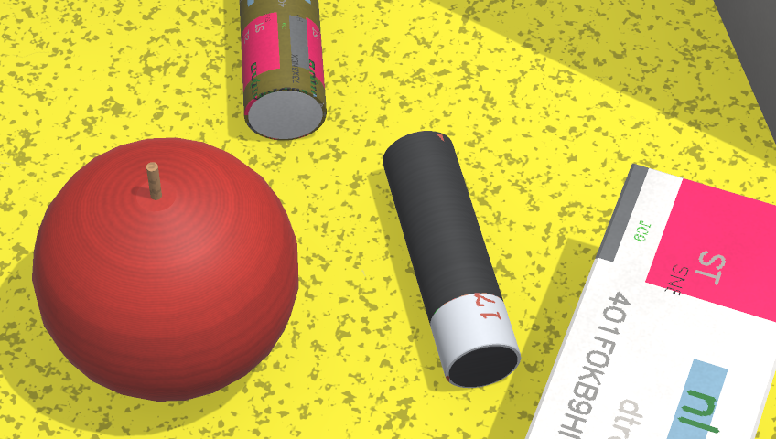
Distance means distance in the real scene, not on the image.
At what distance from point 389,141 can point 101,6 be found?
0.091 m

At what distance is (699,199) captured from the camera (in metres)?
0.450

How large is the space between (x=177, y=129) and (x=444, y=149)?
0.073m

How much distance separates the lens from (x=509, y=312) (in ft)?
1.566

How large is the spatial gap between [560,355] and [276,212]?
0.071m

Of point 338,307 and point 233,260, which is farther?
point 338,307

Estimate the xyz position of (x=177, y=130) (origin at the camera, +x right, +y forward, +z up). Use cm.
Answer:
(-5.5, 51.0, 2.3)

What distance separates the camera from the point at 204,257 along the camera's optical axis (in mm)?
423

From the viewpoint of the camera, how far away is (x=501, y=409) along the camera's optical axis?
0.461 meters

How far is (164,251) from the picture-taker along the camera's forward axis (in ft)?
1.383

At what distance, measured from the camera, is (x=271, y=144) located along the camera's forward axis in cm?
50.8

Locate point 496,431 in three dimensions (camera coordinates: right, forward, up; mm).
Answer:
(25, 457, -49)

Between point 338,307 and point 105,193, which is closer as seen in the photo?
point 105,193

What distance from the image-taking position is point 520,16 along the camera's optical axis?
535 mm

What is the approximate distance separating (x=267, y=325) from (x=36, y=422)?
64mm

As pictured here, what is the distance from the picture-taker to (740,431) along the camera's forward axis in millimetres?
414

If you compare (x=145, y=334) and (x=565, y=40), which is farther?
(x=565, y=40)
